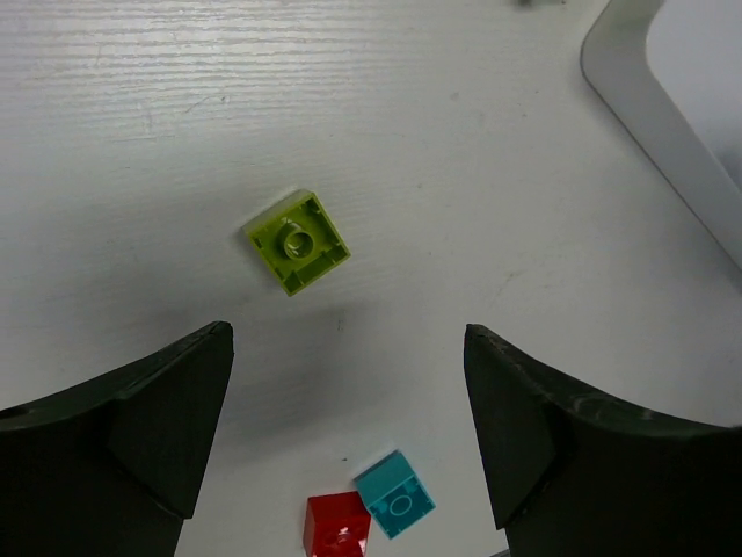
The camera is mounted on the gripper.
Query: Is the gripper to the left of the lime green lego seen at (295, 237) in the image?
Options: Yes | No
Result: No
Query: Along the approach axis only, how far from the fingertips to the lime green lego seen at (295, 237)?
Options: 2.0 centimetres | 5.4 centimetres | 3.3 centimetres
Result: 5.4 centimetres
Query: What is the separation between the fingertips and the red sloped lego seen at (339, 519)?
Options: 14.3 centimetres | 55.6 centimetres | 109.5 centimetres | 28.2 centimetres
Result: 14.3 centimetres
